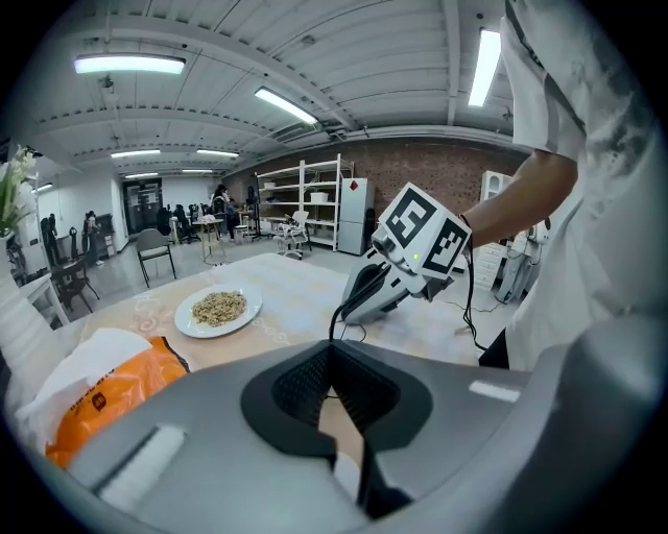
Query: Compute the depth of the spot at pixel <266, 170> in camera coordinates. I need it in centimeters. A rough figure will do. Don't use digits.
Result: four hundred sixty-seven centimetres
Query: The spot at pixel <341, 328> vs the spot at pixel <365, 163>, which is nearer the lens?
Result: the spot at pixel <341, 328>
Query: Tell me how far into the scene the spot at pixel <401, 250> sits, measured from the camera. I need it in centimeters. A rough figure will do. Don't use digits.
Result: sixteen centimetres
